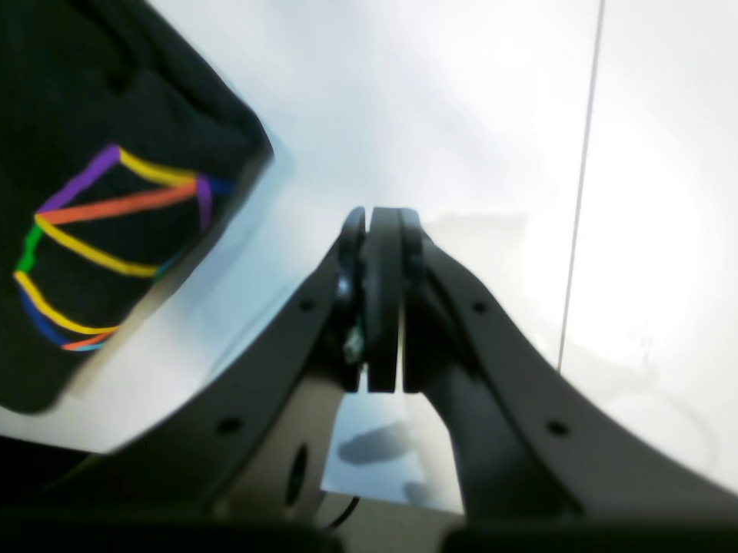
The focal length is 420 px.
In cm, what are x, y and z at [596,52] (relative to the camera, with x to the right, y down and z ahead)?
(8.6, -8.5, 15.4)

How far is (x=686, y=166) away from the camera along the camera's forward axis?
0.158m

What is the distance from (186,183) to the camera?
216 millimetres

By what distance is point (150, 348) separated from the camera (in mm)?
261

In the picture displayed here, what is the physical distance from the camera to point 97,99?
8.64 inches

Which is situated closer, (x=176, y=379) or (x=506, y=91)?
(x=506, y=91)

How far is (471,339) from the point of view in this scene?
7.2cm

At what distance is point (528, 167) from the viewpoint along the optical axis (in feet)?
0.568

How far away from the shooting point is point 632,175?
0.538ft

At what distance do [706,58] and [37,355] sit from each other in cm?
39.3

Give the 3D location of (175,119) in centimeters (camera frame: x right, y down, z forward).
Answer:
(-9.3, -7.6, 20.8)

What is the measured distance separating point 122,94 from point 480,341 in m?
0.224

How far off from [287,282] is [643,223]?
0.166 m

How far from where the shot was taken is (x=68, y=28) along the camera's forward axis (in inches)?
8.33

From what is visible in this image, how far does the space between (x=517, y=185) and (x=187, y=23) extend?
163mm

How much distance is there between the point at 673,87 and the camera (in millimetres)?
151

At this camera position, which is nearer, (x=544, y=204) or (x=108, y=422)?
(x=544, y=204)

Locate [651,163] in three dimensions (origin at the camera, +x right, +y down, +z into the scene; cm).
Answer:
(11.2, -4.5, 16.1)

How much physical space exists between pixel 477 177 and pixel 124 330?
0.225m

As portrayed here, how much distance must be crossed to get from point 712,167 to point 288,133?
0.577 feet
